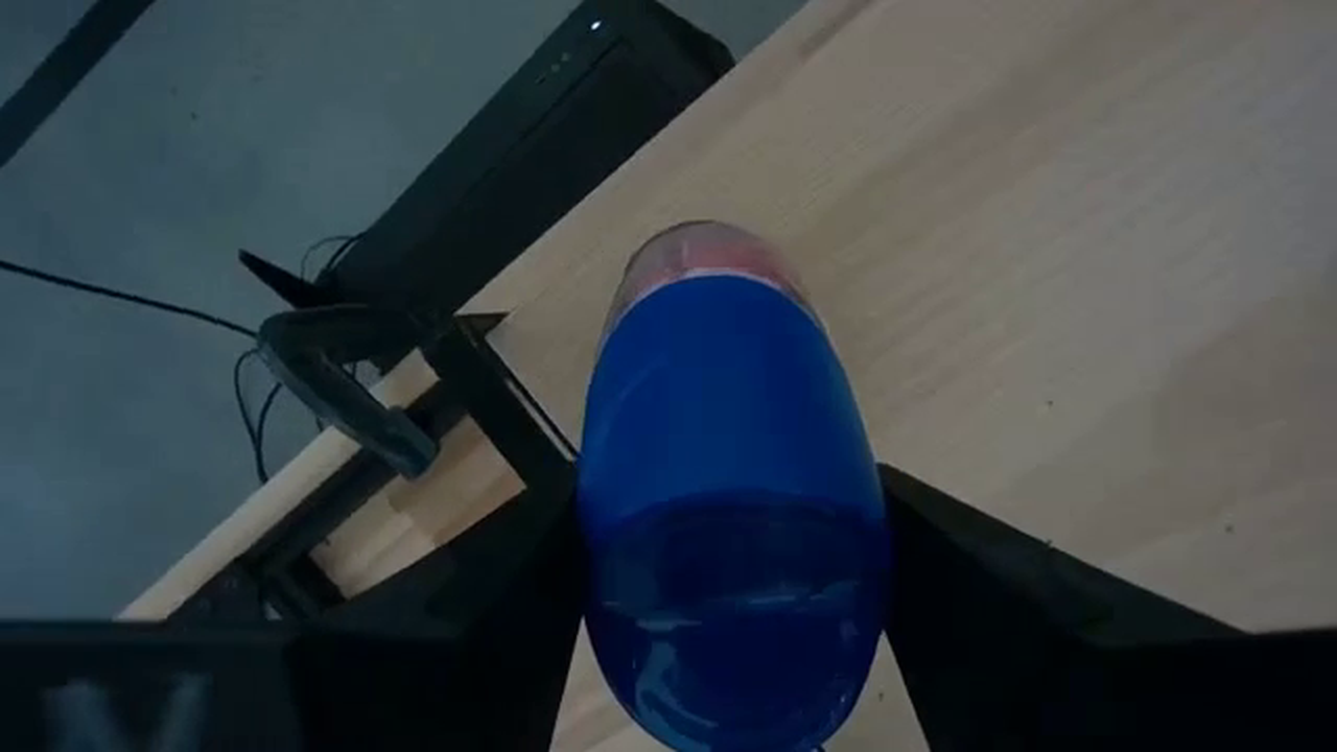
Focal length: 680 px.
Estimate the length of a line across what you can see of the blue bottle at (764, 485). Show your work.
True size ≈ 3.9 cm
Endpoints: (577, 502), (877, 476)
Apparent size = sqrt((877 - 577)^2 + (502 - 476)^2) = 301 px
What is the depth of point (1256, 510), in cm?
16.3
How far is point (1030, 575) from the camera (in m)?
0.069
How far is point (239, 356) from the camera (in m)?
1.182
